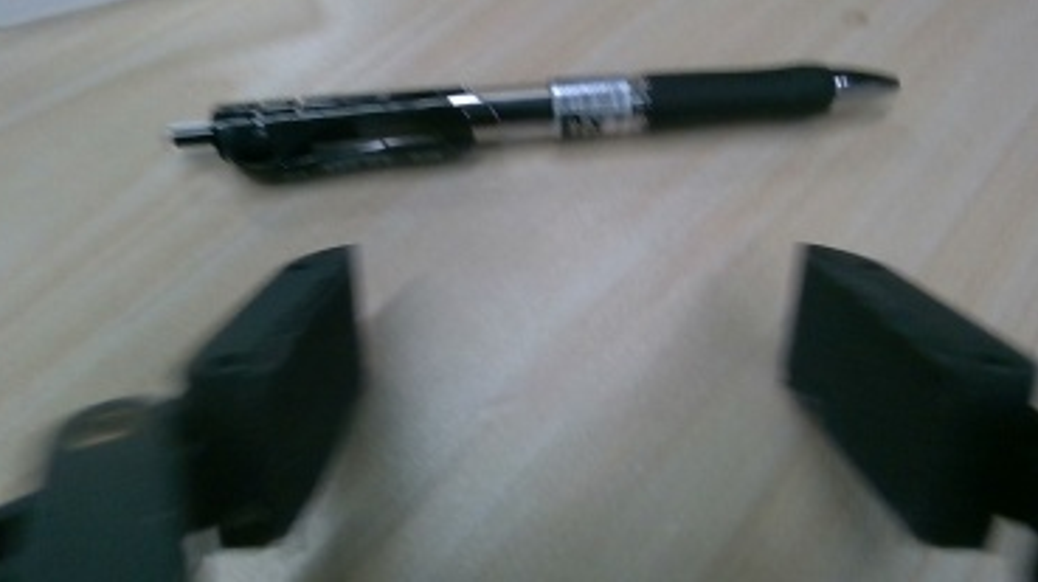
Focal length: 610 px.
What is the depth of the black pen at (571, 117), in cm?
12.7
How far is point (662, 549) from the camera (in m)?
0.092
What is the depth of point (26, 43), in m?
0.143
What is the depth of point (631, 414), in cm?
10.1
